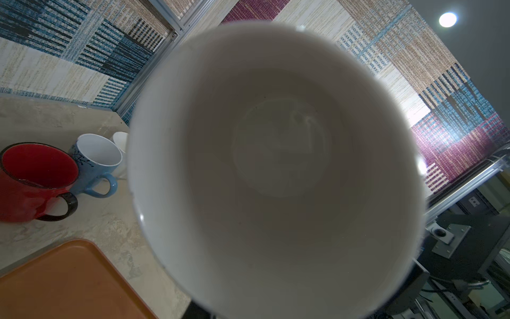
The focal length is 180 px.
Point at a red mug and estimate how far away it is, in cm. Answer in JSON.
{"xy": [38, 168], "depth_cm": 30.9}
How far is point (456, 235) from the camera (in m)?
0.572
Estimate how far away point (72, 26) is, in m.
0.426
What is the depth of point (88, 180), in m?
0.348
